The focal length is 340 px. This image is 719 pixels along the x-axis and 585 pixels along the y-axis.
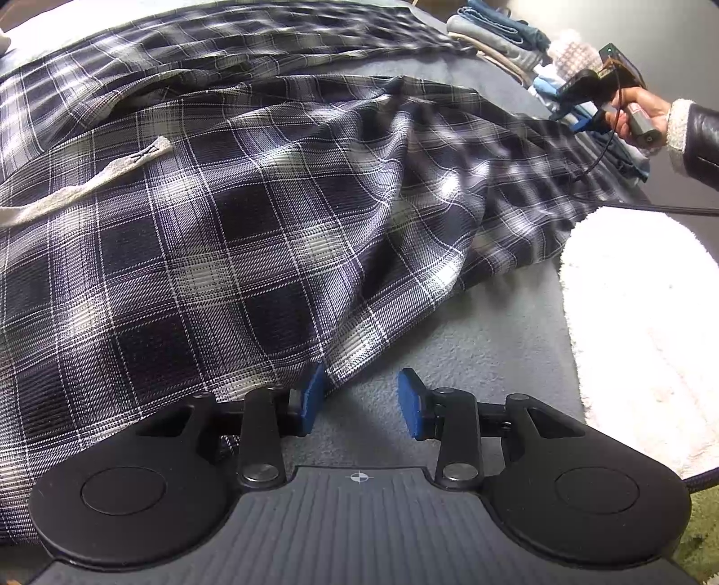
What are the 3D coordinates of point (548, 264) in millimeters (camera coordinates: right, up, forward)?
(152, 26, 240)

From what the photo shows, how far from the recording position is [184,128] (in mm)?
169

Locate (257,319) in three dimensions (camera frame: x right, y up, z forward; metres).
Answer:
(-0.044, -0.010, 0.142)

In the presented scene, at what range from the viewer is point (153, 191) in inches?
5.82

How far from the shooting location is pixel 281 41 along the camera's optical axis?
265 mm

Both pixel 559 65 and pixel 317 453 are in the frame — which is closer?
pixel 317 453

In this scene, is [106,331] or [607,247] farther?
[607,247]

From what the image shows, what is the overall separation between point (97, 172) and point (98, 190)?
16 mm

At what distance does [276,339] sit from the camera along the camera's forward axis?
0.465 ft

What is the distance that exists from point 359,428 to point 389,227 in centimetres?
11.0

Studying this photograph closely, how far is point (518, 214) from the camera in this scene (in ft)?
0.822

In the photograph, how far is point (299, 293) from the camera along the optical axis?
15.4 cm

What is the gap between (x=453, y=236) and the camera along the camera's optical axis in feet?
0.676

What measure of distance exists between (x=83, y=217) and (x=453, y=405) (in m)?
0.187

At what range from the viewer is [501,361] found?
0.589 feet

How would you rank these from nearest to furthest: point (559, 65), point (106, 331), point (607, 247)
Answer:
1. point (106, 331)
2. point (607, 247)
3. point (559, 65)

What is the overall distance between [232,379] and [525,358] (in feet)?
0.540
